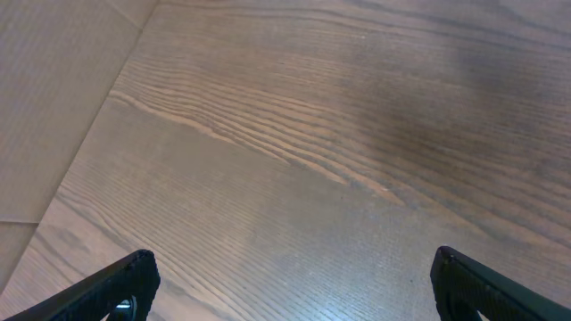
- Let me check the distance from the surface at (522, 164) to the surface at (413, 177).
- about 94 mm
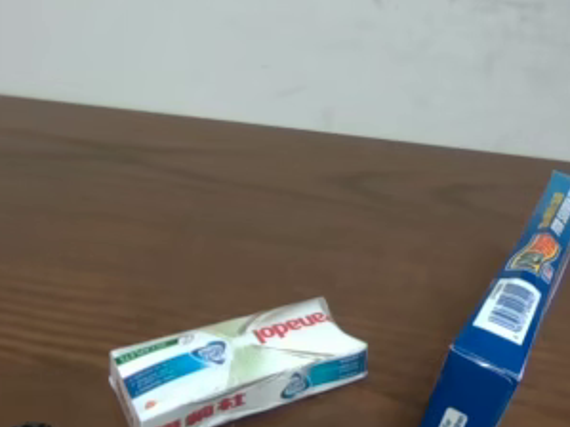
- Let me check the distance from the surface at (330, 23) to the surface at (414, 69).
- about 85 mm
